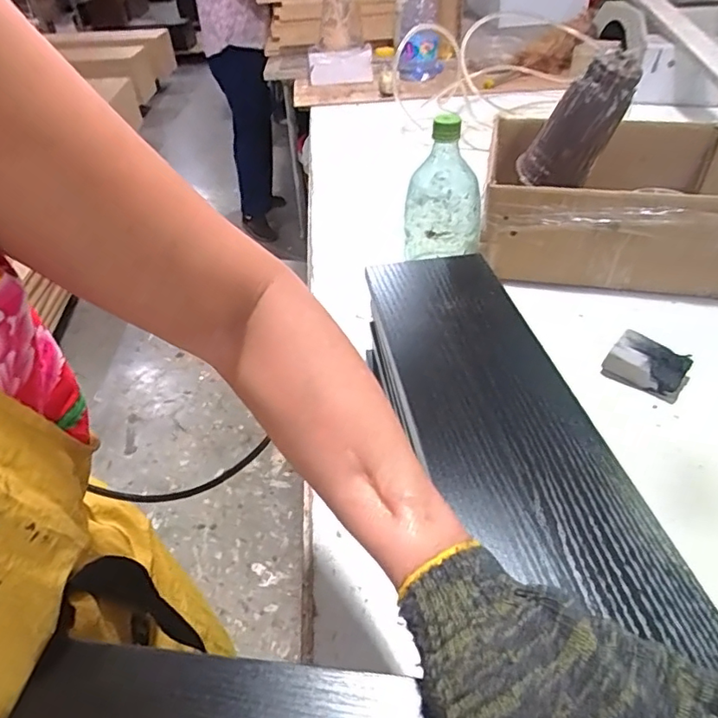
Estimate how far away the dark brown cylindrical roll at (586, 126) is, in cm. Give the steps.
Edges: (631, 52), (536, 186)
Real size ≈ 19.0 cm
Size in the image = sqrt((631 - 536)^2 + (186 - 52)^2) = 164 px
Focal length ≈ 540 px
Depth = focal length * real size / size in the image = 540 * 19.0 / 164 = 62.6 cm
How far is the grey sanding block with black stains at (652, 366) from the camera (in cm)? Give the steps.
Edges: (610, 350), (686, 383)
Real size ≈ 8.4 cm
Size in the image = sqrt((686 - 610)^2 + (383 - 350)^2) = 83 px
Depth = focal length * real size / size in the image = 540 * 8.4 / 83 = 54.7 cm
